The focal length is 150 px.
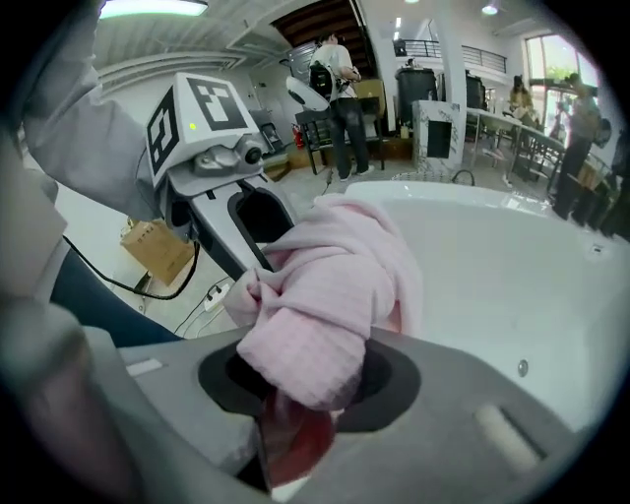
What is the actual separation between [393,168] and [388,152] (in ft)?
1.418

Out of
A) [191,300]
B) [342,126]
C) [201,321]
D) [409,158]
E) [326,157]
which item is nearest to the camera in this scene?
[201,321]

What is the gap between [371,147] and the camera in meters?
1.820

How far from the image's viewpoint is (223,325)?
0.759 m

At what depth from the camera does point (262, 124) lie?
2679 millimetres

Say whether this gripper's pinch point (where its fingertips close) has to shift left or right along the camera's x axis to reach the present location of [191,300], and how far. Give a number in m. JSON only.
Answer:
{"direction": "left", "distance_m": 0.948}

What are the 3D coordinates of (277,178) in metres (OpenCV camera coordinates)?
(-0.585, -1.200, 2.376)

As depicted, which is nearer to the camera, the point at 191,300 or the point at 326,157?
the point at 191,300

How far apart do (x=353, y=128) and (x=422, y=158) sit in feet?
2.876

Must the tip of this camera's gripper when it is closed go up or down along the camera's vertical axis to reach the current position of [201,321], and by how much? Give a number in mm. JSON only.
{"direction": "down", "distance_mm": 441}

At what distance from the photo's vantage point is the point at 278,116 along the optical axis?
3.262 metres

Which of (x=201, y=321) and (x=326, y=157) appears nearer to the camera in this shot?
(x=201, y=321)

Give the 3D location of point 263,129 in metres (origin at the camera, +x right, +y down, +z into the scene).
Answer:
(-1.080, -2.692, 2.739)

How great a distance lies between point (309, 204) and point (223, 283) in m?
1.079

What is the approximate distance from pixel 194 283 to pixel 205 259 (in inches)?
11.05

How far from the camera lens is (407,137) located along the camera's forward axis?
62.44 inches

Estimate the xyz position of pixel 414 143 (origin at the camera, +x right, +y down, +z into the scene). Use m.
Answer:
(1.347, -1.373, 1.459)

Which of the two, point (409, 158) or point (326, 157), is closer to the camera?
point (409, 158)

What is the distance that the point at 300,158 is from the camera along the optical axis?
2478 millimetres

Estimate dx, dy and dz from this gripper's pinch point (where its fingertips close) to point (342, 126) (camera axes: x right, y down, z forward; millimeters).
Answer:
(348, -1407, 1251)

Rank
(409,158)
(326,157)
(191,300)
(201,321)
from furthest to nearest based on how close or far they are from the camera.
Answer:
(326,157) → (409,158) → (191,300) → (201,321)

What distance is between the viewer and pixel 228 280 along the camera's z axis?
0.992m

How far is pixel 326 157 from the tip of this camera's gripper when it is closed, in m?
2.622

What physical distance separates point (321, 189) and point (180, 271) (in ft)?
6.088

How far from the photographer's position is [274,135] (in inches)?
118.57

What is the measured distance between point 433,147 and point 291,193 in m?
1.805

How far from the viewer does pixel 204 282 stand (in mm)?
1056
